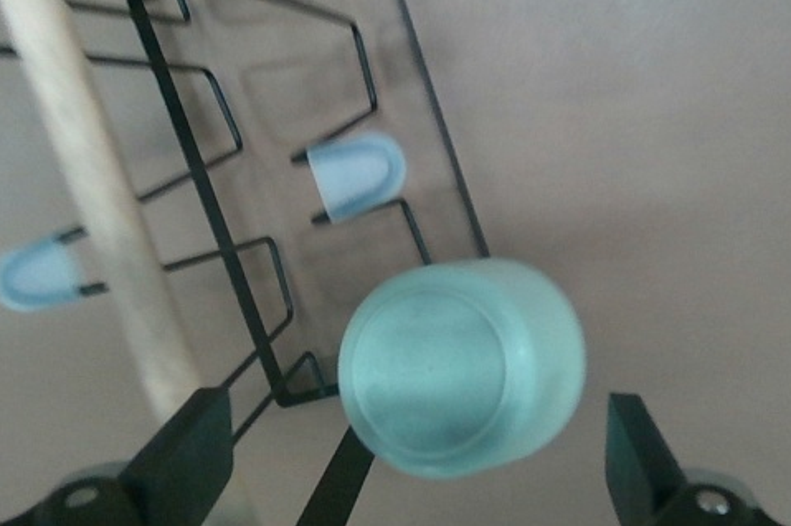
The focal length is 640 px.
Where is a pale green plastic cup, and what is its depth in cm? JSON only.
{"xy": [464, 360], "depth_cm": 19.0}
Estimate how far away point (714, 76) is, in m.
0.30
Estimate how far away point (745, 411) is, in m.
0.32
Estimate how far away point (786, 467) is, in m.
0.32
